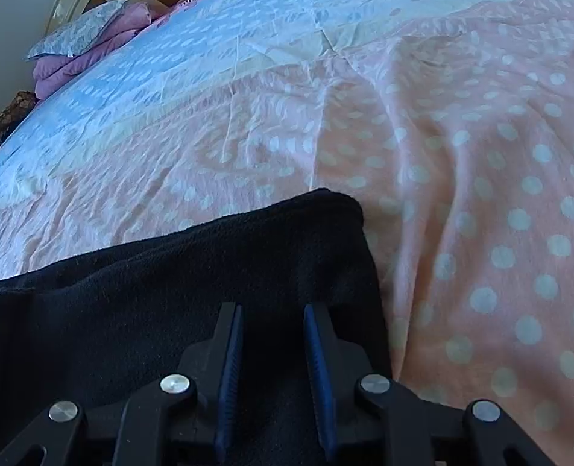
Of the two, point (395,128) and point (391,82), which is closest to the camera? Pretty sure it's point (395,128).
So how far is point (76,362) from point (43,371) (cm)? Roughly 2.4 cm in a straight line.
what's the real distance point (395,128) to point (391,82)
(in cm) About 5.2 cm, straight-line.
How much distance lies between point (317,374) and point (105,362), point to point (cm)? 9.2 cm
Who's closer to the camera, point (317,374) or point (43,371)? Point (317,374) sits closer.
What's the depth to point (76,362) (cm)? The camera is 13.3 cm from point (76,362).
Please tell me the depth of point (366,208) as seen from the camera. (in cm) It's about 14.5 cm away.
